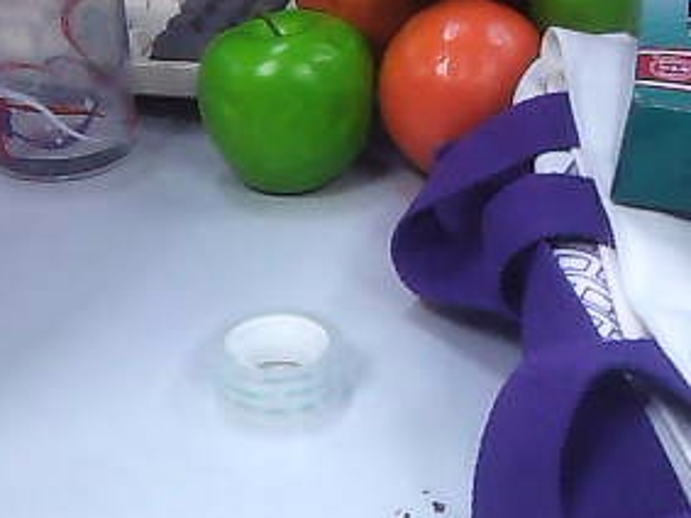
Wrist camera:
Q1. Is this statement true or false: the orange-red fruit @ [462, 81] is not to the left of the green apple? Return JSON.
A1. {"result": "true"}

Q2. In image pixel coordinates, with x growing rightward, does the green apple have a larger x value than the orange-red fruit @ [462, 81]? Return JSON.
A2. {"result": "no"}

